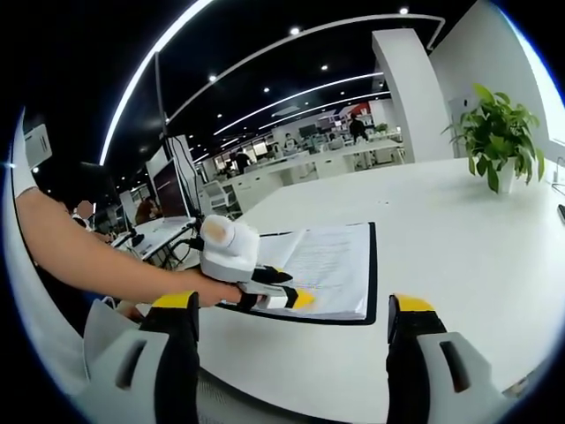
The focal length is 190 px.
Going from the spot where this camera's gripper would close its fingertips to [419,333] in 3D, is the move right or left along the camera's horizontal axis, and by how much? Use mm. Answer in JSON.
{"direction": "right", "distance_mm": 80}

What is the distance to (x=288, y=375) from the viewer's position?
180mm

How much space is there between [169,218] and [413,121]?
2.977 meters

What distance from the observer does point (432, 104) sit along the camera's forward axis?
1.734 m

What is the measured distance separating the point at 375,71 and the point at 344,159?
12.131ft

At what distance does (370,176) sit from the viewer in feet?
3.074

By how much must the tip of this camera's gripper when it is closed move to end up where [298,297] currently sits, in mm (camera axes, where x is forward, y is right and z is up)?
(146, 10, -66)

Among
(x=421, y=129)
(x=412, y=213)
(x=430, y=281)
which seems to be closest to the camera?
(x=430, y=281)

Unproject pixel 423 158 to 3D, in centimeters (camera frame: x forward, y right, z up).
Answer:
(215.1, 197.3, 84.8)

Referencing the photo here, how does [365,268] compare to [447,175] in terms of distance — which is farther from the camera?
[447,175]

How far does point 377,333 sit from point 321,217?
1.497ft

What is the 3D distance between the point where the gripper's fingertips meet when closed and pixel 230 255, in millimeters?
107

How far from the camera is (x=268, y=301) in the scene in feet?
0.776

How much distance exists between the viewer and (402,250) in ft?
1.111

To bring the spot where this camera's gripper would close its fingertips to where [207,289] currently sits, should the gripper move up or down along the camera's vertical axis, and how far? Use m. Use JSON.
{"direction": "down", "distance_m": 0.030}

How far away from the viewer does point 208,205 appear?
3.407 m

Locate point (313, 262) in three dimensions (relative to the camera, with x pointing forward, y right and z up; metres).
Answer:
(0.393, 0.051, -0.102)

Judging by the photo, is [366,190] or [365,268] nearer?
[365,268]

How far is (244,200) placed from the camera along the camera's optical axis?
3.061 metres

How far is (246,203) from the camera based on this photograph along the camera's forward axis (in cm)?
307.0

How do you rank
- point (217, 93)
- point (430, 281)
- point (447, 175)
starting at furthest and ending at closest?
point (217, 93) > point (447, 175) > point (430, 281)

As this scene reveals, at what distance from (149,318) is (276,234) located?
0.531 metres

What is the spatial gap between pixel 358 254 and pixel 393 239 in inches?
3.93

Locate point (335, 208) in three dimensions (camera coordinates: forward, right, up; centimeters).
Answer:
(66.1, 16.6, 2.5)

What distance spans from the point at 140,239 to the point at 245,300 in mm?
781

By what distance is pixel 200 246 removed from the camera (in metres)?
0.212

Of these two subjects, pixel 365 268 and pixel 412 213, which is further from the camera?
pixel 412 213
